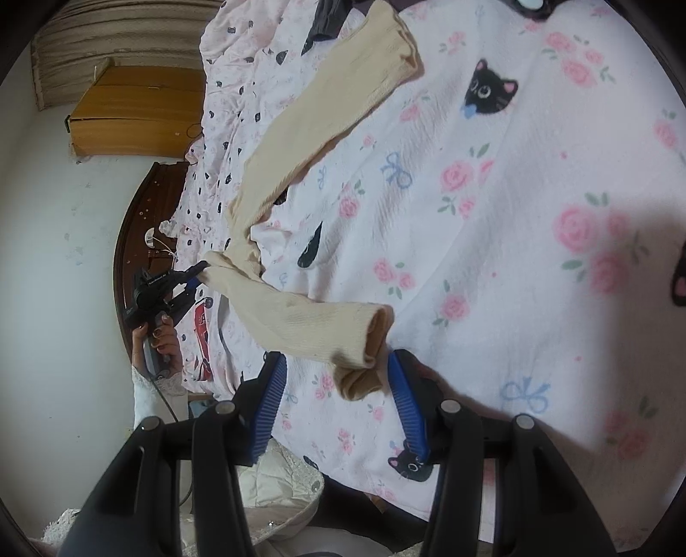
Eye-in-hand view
Operator: I want to know how far the cuff @ (364, 355) is from the camera. Measure in mm. Number only.
Robot: 132
Operator: I want to know how far pixel (296, 142) is from the camera. Measure in mm. Number only.
Robot: 224
Operator: I want to know how far pixel (161, 377) is from the camera. Measure in mm. Number only.
Robot: 340
Operator: I want to know how far pixel (391, 86) is from the camera. Measure in mm. Number only.
Robot: 120
